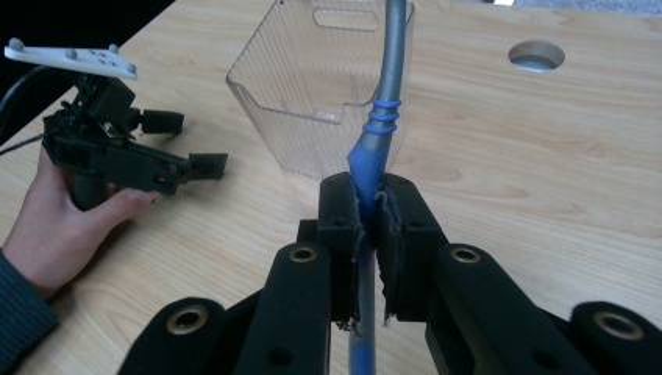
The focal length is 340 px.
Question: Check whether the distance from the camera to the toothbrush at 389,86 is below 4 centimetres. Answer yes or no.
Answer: No.

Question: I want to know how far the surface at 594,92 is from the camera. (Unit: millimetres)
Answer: Depth: 298 millimetres.

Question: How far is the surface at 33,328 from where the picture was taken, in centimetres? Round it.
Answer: The depth is 25 centimetres.

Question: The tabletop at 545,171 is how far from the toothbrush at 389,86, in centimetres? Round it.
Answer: Around 23 centimetres.

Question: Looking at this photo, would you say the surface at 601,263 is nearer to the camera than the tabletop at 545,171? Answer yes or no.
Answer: Yes.

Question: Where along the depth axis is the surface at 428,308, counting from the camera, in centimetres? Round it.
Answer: About 8 centimetres from the camera.

